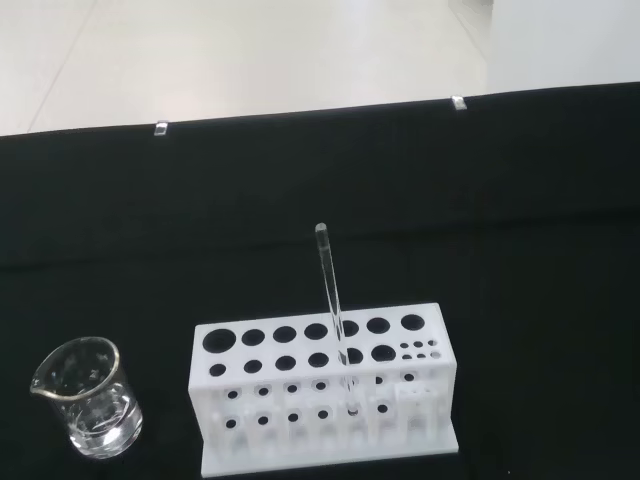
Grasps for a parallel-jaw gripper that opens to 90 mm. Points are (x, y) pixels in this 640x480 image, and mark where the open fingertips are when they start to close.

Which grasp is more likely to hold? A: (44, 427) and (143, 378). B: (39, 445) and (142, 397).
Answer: A

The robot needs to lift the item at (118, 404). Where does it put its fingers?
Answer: [[32, 414], [132, 362]]

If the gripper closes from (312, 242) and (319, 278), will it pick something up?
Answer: Yes

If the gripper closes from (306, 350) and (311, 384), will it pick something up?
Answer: No

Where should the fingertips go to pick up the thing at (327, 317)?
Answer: [[312, 244], [315, 275]]

